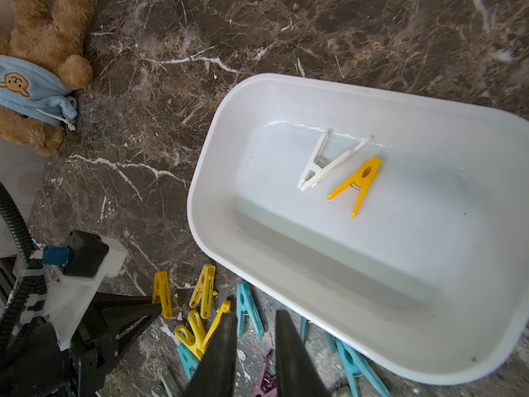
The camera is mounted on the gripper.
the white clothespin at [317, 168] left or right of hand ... right
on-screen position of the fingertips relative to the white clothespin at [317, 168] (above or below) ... below
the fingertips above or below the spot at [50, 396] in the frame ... above
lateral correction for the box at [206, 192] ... left
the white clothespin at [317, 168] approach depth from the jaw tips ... 0.145 meters
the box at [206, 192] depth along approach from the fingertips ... 0.146 meters
